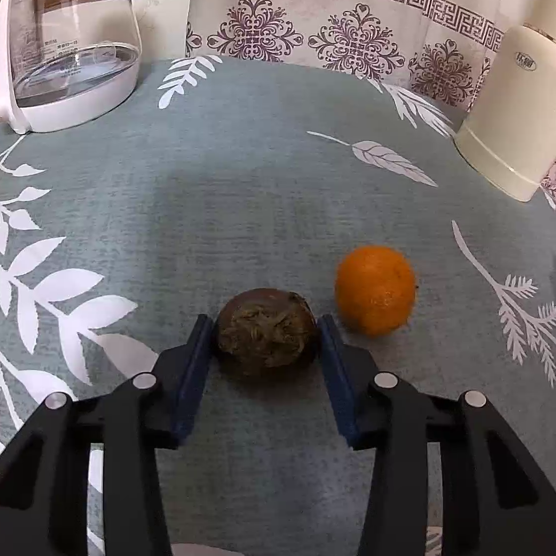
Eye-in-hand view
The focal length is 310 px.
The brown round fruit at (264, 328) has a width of 3.8 centimeters.
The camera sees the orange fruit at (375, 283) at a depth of 11.5 centimeters.
